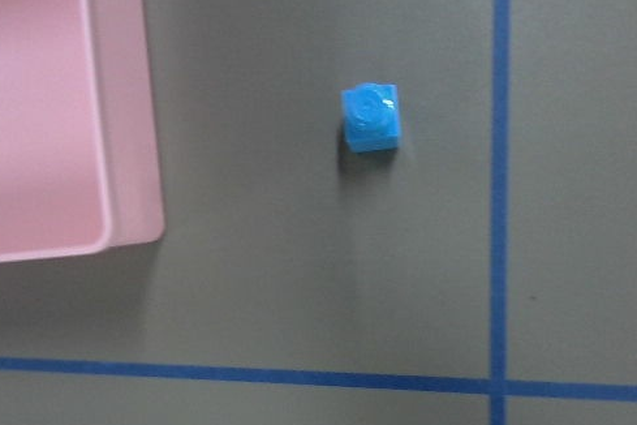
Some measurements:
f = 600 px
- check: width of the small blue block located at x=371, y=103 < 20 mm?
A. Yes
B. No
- B. No
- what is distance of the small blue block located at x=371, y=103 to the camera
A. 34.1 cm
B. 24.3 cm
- A. 34.1 cm
